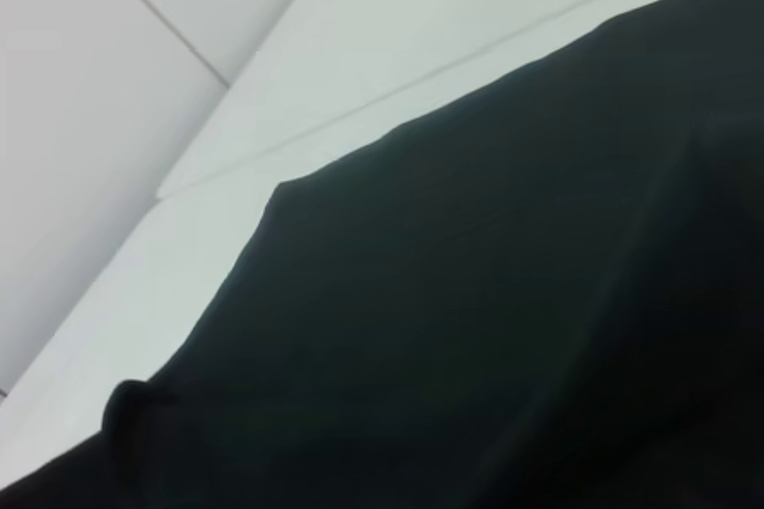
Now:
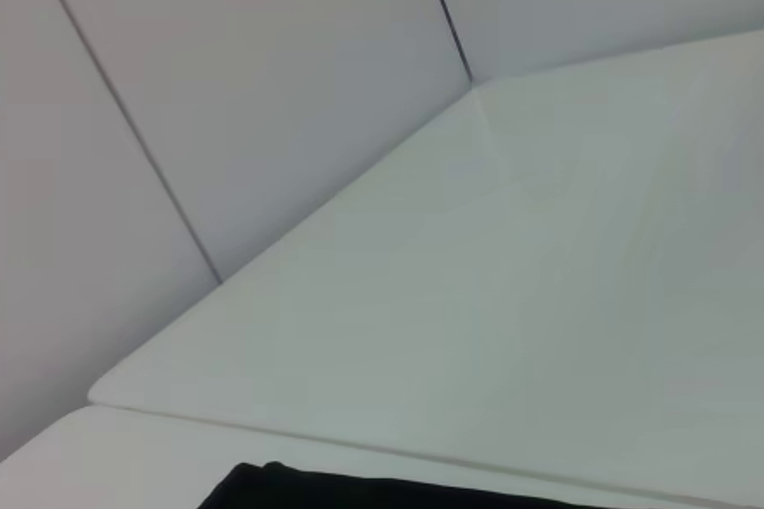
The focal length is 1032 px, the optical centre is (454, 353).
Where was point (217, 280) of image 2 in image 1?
[226, 86]
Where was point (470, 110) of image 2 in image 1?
out of view
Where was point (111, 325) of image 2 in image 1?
[157, 145]
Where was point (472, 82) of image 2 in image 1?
out of view
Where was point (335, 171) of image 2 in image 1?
out of view
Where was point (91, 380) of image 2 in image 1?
[157, 194]
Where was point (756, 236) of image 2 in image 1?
out of view
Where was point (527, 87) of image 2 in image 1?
out of view
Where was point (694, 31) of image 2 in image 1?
out of view
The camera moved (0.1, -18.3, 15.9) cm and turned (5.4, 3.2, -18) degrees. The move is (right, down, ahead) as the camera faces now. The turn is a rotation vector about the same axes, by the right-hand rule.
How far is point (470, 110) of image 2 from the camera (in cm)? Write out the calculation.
Match in image 1: out of view, so can't triangulate
Depth ≈ 113.8 cm
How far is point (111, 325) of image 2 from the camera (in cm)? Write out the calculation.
Match in image 1: (157, 145)
Lens distortion: small
With the camera's turn undone = (157, 145) rotated by (-5.4, -3.2, 18) degrees = (165, 151)
Disparity in y = 151 - 325 = -174 px
Pixels from centre = 151 - 353 = -202 px
Depth = (focal length · move down - pixels from centre · move ahead) / disparity = (1032 · (-18.3) - (-202) · 15.9) / (-174) = (-18885.6 - (-3211.8)) / (-174) = -15673.8 / (-174) = 90.1 cm
